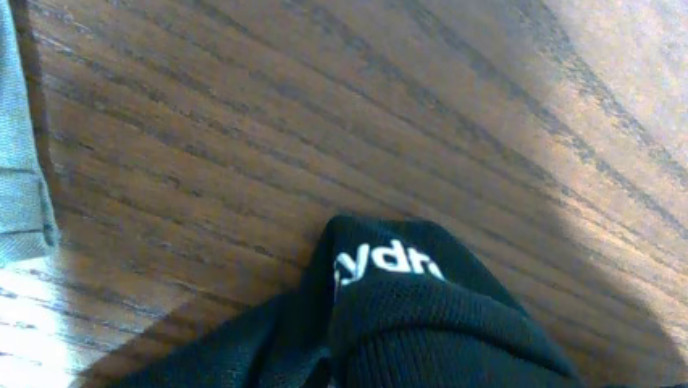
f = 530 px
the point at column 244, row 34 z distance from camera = 102 mm.
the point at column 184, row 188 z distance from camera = 102 mm.
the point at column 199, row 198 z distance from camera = 104 mm.
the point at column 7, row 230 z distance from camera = 85 mm.
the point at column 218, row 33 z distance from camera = 100 mm.
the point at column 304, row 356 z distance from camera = 102 mm.
